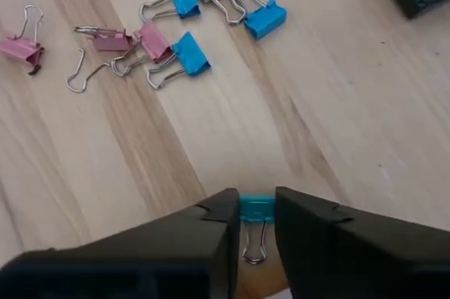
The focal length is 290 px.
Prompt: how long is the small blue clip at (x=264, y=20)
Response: Taking its longest dimension, the small blue clip at (x=264, y=20) measures about 15 mm.

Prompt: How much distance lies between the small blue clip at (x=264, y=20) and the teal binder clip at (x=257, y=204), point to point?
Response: The distance separating the small blue clip at (x=264, y=20) and the teal binder clip at (x=257, y=204) is roughly 70 mm.

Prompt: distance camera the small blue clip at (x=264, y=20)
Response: The camera sees the small blue clip at (x=264, y=20) at a depth of 111 mm.

